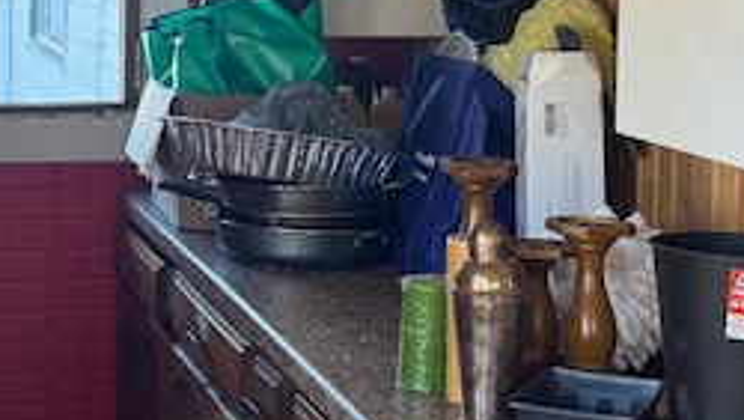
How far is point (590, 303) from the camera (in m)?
2.22
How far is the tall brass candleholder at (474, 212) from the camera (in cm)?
227.3
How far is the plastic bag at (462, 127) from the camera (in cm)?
303.3
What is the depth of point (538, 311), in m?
2.33
